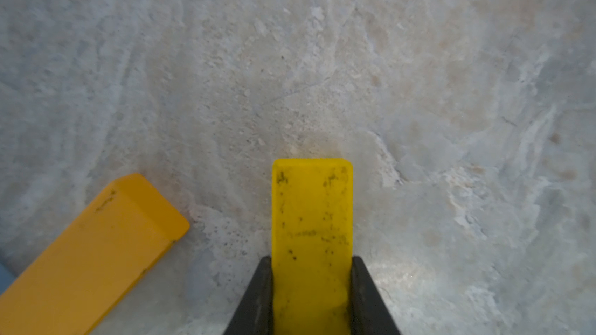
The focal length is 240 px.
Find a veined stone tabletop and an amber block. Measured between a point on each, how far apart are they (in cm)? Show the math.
Veined stone tabletop: pixel (344, 46), depth ≈ 9.9 cm
Amber block: pixel (90, 258), depth ≈ 8.0 cm
Gap across the image ≈ 11.6 cm
Depth gap = 9.9 − 8.0 = 1.9 cm
Straight-line distance = √(gap across the image² + depth gap²) = √(11.6² + 1.9²) = 11.8 cm
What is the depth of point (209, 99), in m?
0.095
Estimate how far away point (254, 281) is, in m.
0.078
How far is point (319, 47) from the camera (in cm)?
9.8
